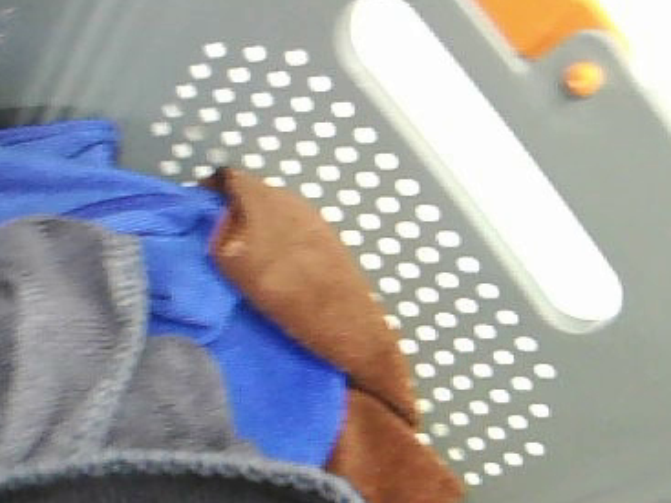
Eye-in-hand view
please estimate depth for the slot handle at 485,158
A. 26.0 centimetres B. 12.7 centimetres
A
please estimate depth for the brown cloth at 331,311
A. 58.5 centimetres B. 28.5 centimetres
B
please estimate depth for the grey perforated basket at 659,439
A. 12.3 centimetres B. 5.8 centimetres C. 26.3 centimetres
C
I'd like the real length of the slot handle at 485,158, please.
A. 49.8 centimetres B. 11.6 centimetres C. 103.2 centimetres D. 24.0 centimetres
B
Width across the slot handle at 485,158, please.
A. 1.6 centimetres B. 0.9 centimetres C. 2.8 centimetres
C
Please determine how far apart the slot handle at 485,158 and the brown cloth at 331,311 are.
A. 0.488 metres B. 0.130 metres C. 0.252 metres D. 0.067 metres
D
